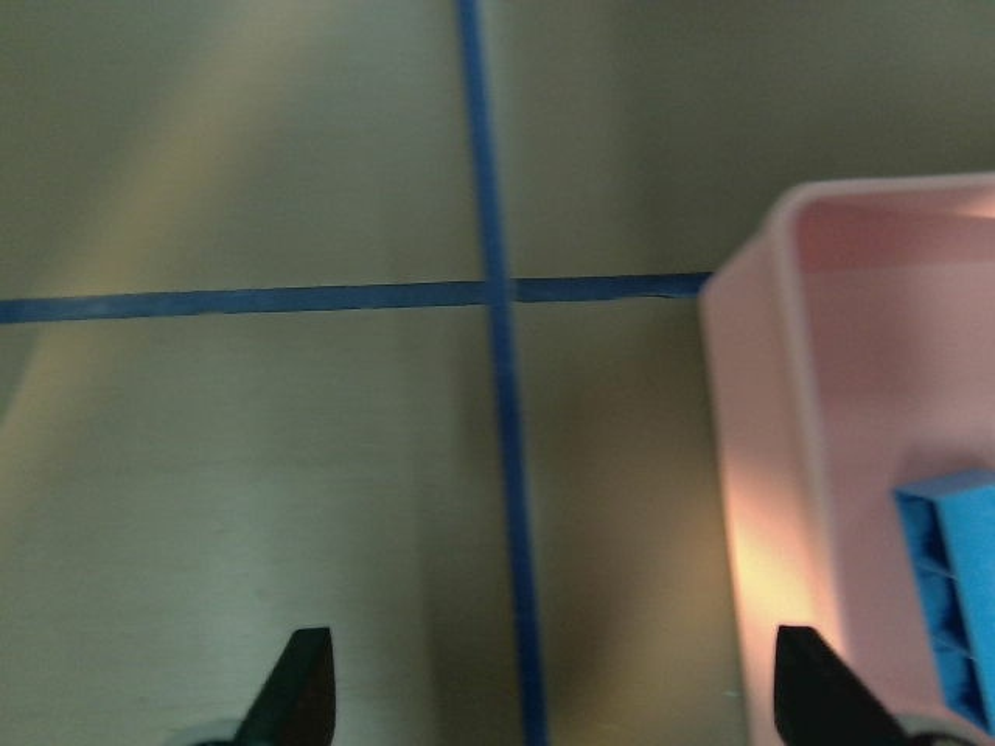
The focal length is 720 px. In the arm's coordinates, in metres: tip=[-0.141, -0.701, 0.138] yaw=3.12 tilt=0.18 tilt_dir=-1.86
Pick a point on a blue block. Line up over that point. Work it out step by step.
Blue block: pixel (949, 512)
Where the gripper would land: (518, 533)
Offset right in the picture ≈ 0.161 m
Offset up in the picture ≈ 0.009 m
Picture right, in the arm's axes = (cos(yaw), sin(yaw)) = (cos(3.12), sin(3.12)) = (-1.000, 0.022)
Picture up, in the arm's axes = (-sin(yaw), cos(yaw)) = (-0.022, -1.000)
Move = offset right · picture right + offset up · picture up = 0.161 · (-1.000, 0.022) + 0.009 · (-0.022, -1.000) = (-0.161, -0.005) m
Goal = tip + move = (-0.141, -0.701) + (-0.161, -0.005) = (-0.302, -0.706) m
Length of the move = √((-0.161)² + (-0.005)²) = 0.161 m
Lined up before the move (within 0.02 m)? 0.161 ≥ 0.02, so no
